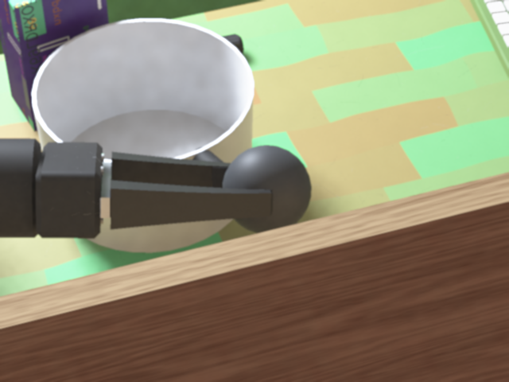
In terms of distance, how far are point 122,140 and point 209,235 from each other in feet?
0.51

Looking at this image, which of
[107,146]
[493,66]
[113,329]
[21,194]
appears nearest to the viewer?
[113,329]

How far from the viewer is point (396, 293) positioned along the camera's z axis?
2.412ft

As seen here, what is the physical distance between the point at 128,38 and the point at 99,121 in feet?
0.32

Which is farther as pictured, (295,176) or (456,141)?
(456,141)

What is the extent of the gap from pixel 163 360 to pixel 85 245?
1.800 feet

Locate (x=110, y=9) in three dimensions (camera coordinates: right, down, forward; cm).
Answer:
(-19.7, -24.8, 185.6)

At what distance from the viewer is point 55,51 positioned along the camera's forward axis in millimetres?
1302

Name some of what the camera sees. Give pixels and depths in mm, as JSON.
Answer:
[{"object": "ball", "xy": [275, 177], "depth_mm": 836}]

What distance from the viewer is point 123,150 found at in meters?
1.33

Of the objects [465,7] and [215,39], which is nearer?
[215,39]

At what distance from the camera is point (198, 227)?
1.24 metres

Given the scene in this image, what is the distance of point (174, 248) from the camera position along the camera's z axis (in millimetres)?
1243

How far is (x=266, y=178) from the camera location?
0.83 metres

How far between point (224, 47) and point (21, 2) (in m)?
0.19

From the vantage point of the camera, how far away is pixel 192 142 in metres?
1.34

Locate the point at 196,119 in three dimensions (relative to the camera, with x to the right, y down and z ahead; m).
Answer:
(-0.059, -0.071, 1.361)

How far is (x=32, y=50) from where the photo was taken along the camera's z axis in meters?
1.29
